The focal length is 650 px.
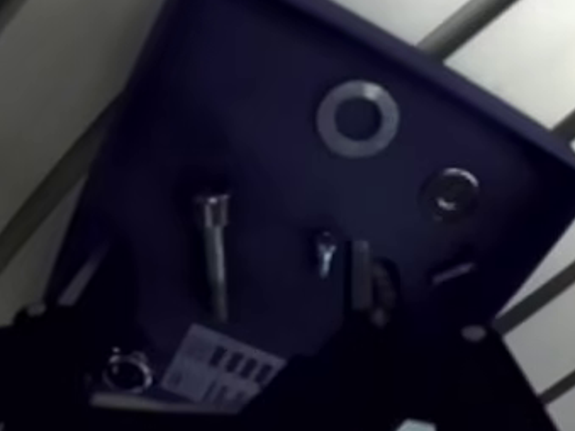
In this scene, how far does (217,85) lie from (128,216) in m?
0.052

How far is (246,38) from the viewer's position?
0.568ft

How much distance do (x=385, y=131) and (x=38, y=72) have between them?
106 mm

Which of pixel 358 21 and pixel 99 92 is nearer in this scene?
pixel 358 21

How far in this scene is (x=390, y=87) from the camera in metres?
0.180

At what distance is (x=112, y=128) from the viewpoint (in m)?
0.162

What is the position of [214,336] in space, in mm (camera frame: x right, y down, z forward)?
(-26, 42, 225)

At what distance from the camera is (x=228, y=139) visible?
189 millimetres

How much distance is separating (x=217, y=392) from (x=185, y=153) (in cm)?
9.7

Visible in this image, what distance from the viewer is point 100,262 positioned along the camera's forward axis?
0.163 meters

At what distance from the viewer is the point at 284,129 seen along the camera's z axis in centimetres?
18.7

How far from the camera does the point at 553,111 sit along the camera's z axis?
0.189 m

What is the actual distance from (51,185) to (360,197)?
0.103m

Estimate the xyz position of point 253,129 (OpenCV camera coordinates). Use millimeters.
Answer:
(-10, -25, 187)

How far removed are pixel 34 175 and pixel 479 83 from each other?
143 mm

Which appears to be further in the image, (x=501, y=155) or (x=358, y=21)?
(x=501, y=155)

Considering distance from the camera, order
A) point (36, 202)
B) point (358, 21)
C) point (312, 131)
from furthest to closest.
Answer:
point (36, 202)
point (312, 131)
point (358, 21)

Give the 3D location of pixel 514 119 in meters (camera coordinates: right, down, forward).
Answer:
(0.061, -0.026, 0.166)

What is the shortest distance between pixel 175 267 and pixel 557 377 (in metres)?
0.159

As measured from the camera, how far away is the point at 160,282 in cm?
21.3

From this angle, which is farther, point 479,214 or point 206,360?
point 206,360

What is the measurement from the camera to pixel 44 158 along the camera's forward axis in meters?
0.198

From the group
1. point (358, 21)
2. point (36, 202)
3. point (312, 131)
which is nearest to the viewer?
point (358, 21)
